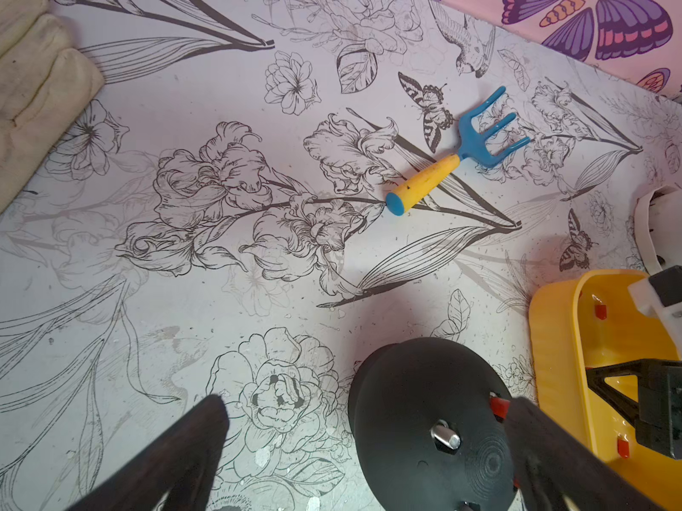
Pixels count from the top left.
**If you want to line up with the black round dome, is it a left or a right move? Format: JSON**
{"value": "right"}

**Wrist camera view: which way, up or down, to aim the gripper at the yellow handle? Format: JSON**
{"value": "up"}

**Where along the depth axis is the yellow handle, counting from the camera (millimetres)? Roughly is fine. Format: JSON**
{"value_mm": 296}

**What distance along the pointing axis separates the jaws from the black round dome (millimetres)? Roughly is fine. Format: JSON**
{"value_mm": 64}

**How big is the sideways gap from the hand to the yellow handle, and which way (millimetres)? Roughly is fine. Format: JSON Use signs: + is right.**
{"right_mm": 54}

